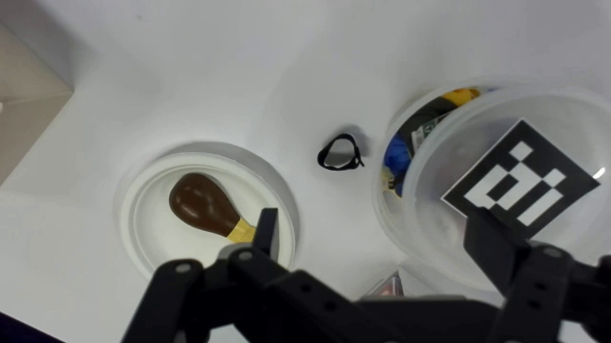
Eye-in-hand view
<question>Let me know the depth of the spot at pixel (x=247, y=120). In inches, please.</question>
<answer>10.8in from the camera.</answer>
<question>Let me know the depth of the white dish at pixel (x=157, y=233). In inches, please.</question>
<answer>12.5in from the camera.</answer>
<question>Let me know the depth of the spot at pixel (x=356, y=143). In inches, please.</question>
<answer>10.8in from the camera.</answer>
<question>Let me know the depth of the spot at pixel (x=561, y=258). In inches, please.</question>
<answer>4.4in from the camera.</answer>
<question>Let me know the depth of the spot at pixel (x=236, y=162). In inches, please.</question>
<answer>10.7in from the camera.</answer>
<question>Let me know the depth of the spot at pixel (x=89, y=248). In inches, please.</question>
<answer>13.3in from the camera.</answer>
